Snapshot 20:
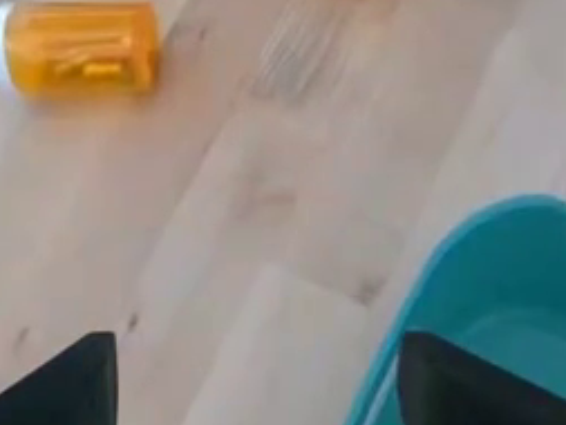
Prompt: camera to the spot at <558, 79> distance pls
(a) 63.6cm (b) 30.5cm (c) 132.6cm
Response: (b) 30.5cm

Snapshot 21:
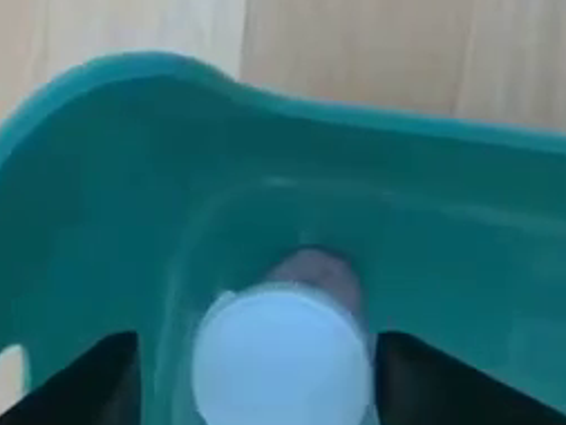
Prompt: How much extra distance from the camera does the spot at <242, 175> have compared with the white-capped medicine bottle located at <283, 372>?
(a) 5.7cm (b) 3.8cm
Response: (a) 5.7cm

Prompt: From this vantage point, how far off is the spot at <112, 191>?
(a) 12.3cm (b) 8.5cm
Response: (a) 12.3cm

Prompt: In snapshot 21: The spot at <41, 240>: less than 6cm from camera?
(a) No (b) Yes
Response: (a) No

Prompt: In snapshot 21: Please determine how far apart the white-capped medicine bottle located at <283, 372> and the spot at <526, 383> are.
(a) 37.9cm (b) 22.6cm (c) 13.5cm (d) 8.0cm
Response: (d) 8.0cm

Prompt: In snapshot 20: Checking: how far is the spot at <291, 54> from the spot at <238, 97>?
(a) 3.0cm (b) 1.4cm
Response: (a) 3.0cm

